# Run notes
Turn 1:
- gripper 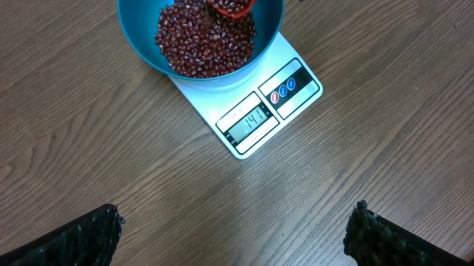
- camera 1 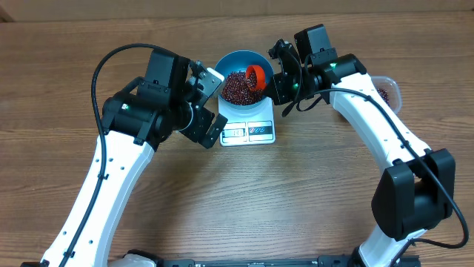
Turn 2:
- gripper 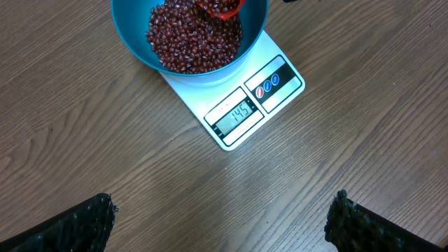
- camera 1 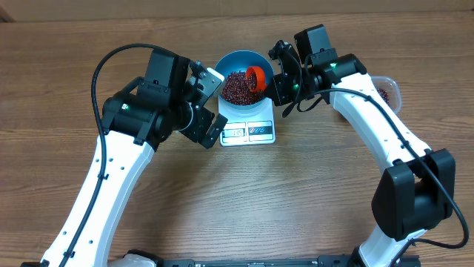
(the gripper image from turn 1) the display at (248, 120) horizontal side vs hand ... right
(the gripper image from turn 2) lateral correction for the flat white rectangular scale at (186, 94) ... 5.2 centimeters left
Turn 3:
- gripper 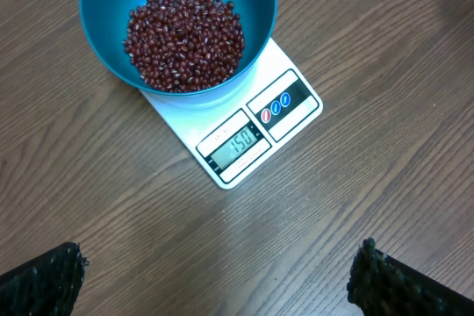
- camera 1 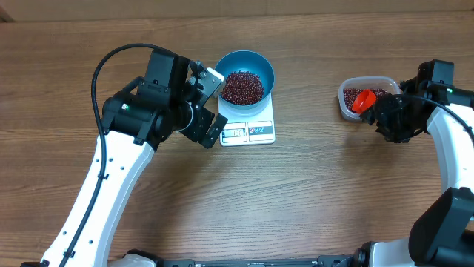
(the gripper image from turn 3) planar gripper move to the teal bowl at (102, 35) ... 10.7 centimeters left / 6.0 centimeters up
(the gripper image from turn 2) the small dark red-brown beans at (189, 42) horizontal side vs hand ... left
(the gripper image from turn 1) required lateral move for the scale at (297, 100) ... right
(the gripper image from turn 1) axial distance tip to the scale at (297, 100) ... 23.8 centimeters
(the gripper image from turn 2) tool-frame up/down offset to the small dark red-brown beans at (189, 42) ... 4.3 centimeters up
